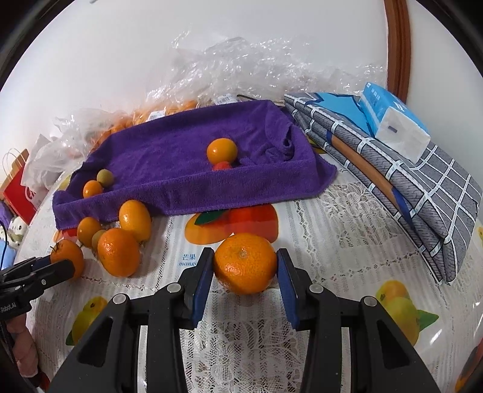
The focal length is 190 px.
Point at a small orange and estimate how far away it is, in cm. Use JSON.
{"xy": [245, 259], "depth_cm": 10.2}
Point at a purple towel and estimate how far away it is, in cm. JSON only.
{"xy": [160, 165], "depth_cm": 23.3}
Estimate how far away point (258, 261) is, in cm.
10.2
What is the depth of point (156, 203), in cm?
16.3
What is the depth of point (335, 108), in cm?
23.6
